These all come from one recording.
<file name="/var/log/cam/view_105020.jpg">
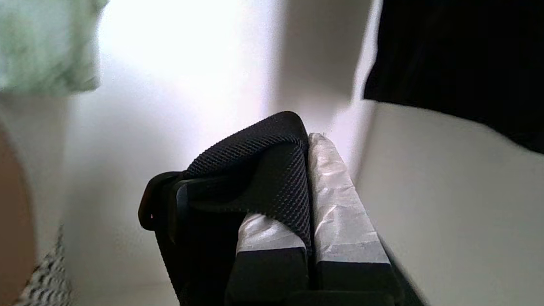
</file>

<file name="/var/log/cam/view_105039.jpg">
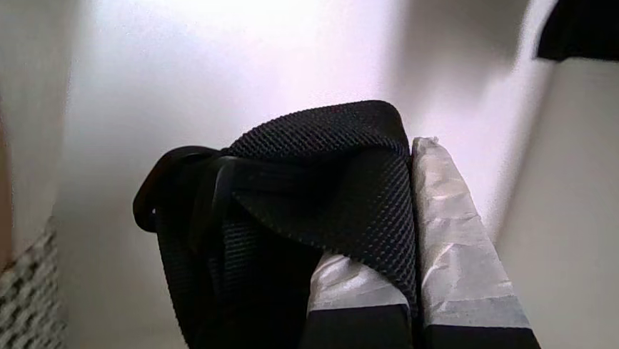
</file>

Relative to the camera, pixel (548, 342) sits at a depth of twenty-five inches.
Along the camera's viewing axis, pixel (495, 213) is twenty-six inches out.
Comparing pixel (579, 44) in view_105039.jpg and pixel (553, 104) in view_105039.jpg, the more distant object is pixel (553, 104) in view_105039.jpg.
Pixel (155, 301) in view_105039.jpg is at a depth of twenty-one inches.
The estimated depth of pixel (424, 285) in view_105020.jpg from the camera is twenty-four inches.
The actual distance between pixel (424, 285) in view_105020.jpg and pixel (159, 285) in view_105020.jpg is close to twenty inches.
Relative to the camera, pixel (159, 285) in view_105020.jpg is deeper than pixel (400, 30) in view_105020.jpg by six inches.
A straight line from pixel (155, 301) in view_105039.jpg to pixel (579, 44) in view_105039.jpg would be twenty-one inches long.
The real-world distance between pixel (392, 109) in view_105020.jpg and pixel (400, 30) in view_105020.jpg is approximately ten inches.
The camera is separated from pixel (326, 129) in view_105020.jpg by twenty-five inches.
